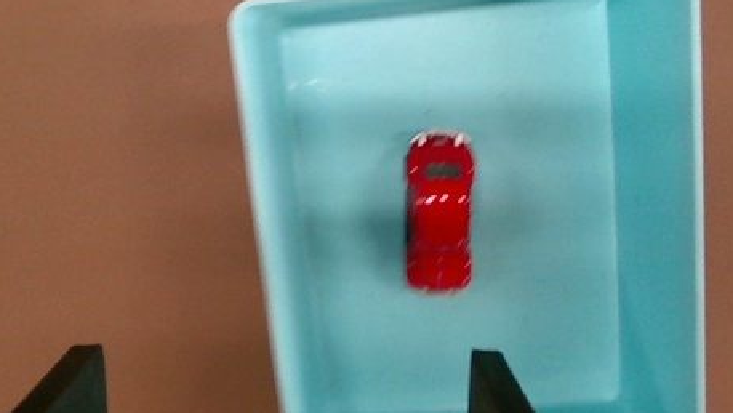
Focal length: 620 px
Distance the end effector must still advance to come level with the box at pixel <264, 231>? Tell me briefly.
The box at pixel <264, 231>: 18.3 centimeters.
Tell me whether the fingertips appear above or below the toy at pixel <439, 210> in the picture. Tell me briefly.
The fingertips appear below the toy at pixel <439, 210> in the picture.
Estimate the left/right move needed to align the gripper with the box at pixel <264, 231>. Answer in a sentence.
My estimate is 2.6 centimeters to the left.
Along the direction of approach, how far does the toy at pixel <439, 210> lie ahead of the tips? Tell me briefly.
Approx. 23.7 centimeters.
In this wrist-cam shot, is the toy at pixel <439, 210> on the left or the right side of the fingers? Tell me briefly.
Right, as far as I can tell.
